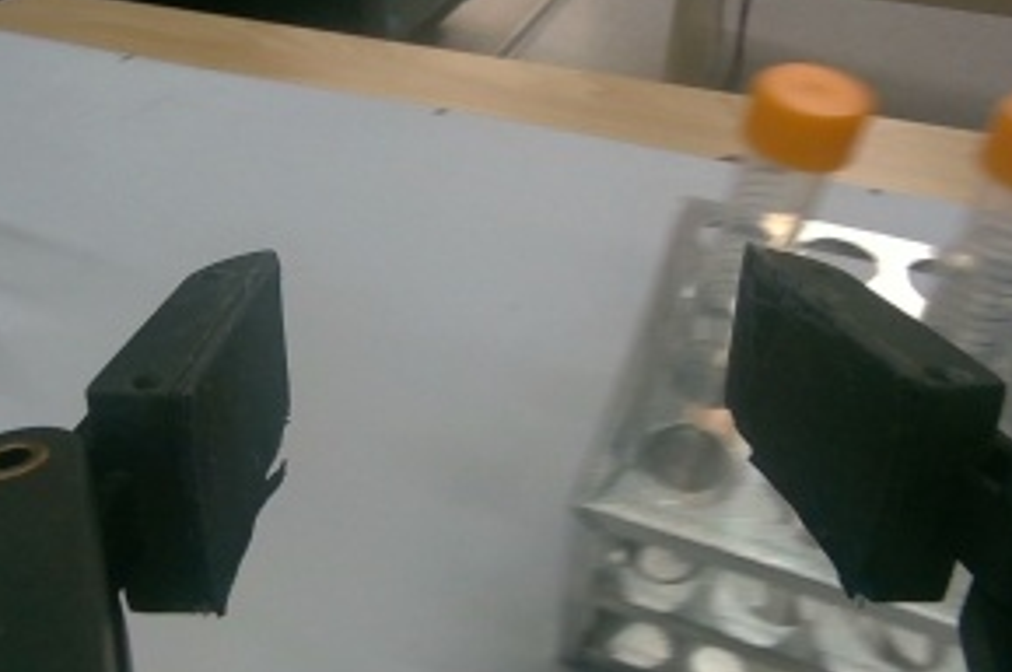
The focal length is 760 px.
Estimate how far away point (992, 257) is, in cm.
13.6
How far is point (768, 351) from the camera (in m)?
0.095
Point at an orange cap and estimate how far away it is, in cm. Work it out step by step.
Position in the image: (807, 99)
Edge pixels: (751, 98), (854, 132)
Apparent span = √((854 - 751)² + (132 - 98)²) = 108 px
Actual span ≈ 1.8 cm
Distance from the camera = focal length · actual span / apparent span = 760 · 1.8 / 108 = 12.7 cm
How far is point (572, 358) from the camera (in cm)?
26.1
